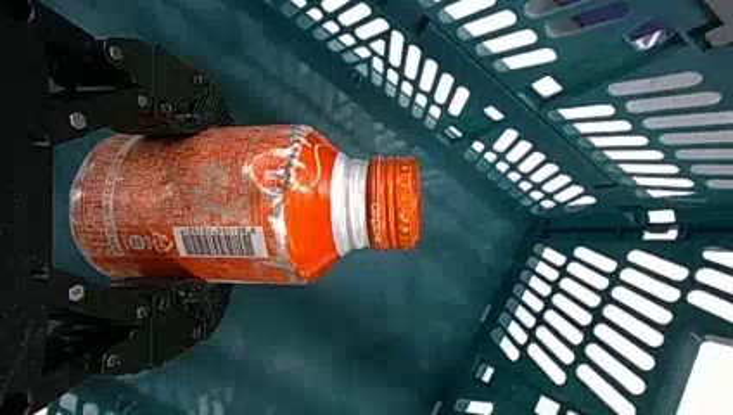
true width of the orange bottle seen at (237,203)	6.3 cm
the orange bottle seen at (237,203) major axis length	14.3 cm
